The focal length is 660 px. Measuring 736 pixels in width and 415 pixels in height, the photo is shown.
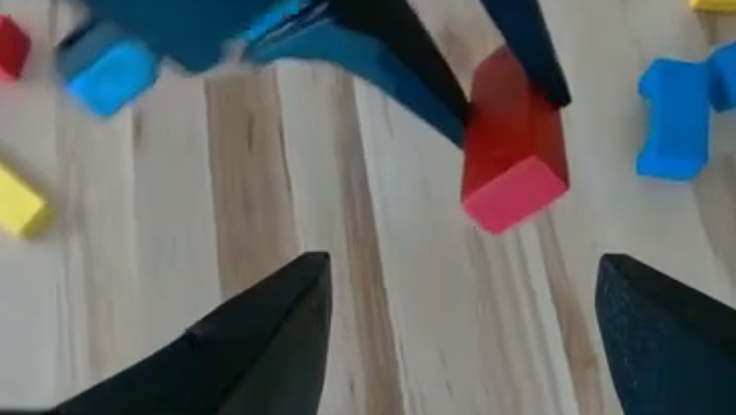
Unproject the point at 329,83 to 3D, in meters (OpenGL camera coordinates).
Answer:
(-0.023, 0.076, -0.397)

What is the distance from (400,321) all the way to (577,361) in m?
0.097

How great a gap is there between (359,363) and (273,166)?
0.123 metres

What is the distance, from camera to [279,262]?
0.368m

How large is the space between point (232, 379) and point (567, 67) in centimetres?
36.8

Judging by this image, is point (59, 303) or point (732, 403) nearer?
point (732, 403)

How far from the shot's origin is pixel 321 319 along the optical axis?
98 millimetres

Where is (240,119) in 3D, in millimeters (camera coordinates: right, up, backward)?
(-75, 53, -393)

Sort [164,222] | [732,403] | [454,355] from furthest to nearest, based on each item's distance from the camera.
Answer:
[164,222]
[454,355]
[732,403]

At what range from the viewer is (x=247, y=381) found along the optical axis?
67mm

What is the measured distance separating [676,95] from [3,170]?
37.8cm

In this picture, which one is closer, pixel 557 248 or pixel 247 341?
pixel 247 341

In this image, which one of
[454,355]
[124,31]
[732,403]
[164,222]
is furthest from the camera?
[164,222]

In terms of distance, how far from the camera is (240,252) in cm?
37.1

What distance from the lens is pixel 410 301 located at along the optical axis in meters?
0.359

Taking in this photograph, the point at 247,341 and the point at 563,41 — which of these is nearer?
the point at 247,341

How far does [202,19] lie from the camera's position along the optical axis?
0.127 meters

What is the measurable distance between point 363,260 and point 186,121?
0.136 m

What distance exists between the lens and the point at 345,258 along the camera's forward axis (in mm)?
367

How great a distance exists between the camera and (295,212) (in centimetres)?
37.6

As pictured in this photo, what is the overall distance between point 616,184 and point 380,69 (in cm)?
23.2

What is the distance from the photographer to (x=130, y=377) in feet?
0.221

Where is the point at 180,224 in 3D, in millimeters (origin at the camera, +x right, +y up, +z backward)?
(-105, -9, -377)
